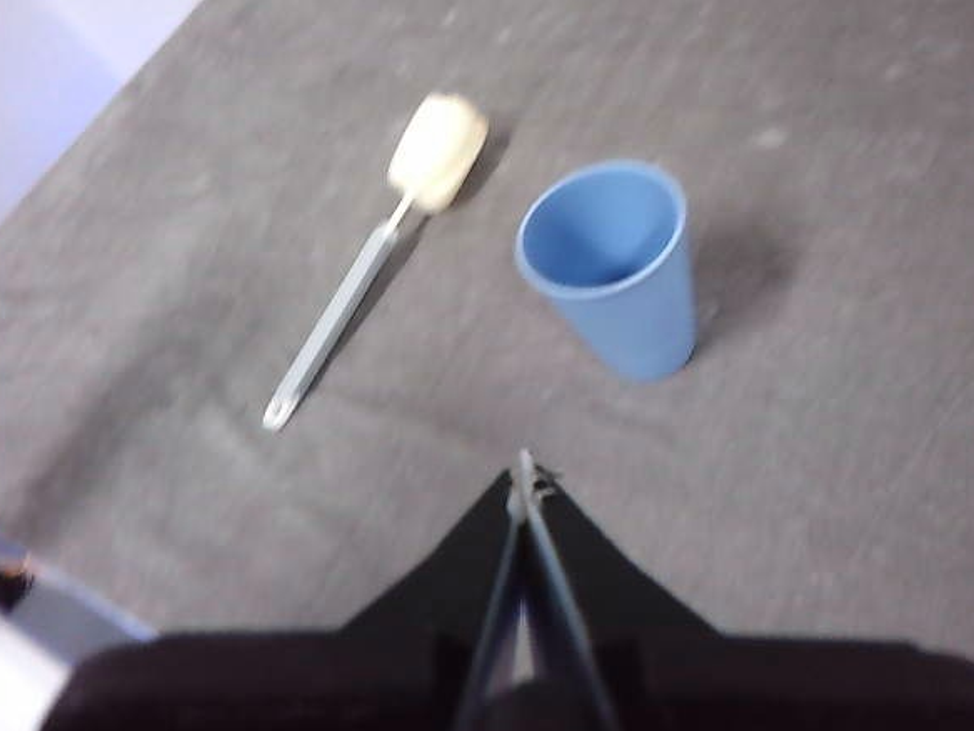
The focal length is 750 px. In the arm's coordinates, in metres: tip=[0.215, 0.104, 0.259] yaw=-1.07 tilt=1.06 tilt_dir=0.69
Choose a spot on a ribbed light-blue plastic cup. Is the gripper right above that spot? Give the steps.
Ribbed light-blue plastic cup: at (602, 244)
Where the gripper would land: below the image
Offset right in the image ≈ -0.011 m
Offset up in the image ≈ 0.232 m
Image right, in the arm's axes = (cos(yaw), sin(yaw)) = (cos(-1.07), sin(-1.07)) = (0.480, -0.877)
Image up, in the arm's axes = (-sin(yaw), cos(yaw)) = (0.877, 0.480)
Move = offset right × image right + offset up × image up = -0.011 × (0.480, -0.877) + 0.232 × (0.877, 0.480) = (0.198, 0.121) m
Target = tip + move = (0.215, 0.104) + (0.198, 0.121) = (0.413, 0.225) m
Length of the move = √(0.198² + 0.121²) = 0.232 m
Lined up (within 0.02 m)? 0.232 ≥ 0.02, so no
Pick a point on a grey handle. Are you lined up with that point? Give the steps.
Grey handle: at (324, 336)
Where the gripper would land: below the image
Offset right in the image ≈ -0.221 m
Offset up in the image ≈ 0.261 m
Image right, in the arm's axes = (cos(yaw), sin(yaw)) = (cos(-1.07), sin(-1.07)) = (0.480, -0.877)
Image up, in the arm's axes = (-sin(yaw), cos(yaw)) = (0.877, 0.480)
Move = offset right × image right + offset up × image up = -0.221 × (0.480, -0.877) + 0.261 × (0.877, 0.480) = (0.123, 0.319) m
Target = tip + move = (0.215, 0.104) + (0.123, 0.319) = (0.338, 0.423) m
Length of the move = √(0.123² + 0.319²) = 0.342 m
Lined up (within 0.02 m)? 0.342 ≥ 0.02, so no
